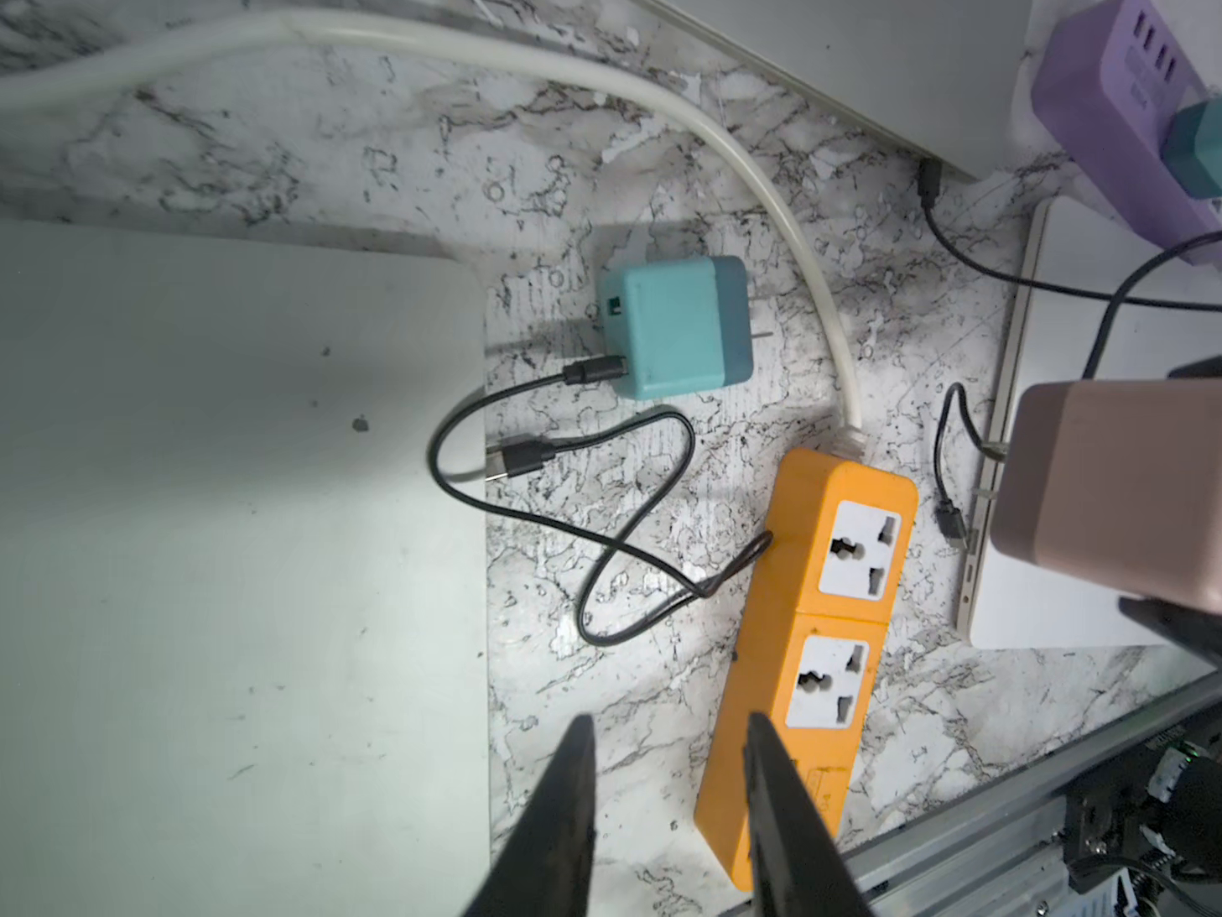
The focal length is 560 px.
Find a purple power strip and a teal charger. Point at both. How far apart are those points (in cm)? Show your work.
Purple power strip: at (1113, 86), depth ≈ 24.8 cm
Teal charger: at (677, 324), depth ≈ 17.5 cm
Offset across the image ≈ 22.3 cm
Depth offset = 24.8 - 17.5 = 7.3 cm
Straight-line distance = √(offset across the image² + depth offset²) = √(22.3² + 7.3²) = 23.5 cm
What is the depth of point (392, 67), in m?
0.16
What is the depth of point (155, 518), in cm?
13.9
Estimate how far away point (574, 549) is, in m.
0.20
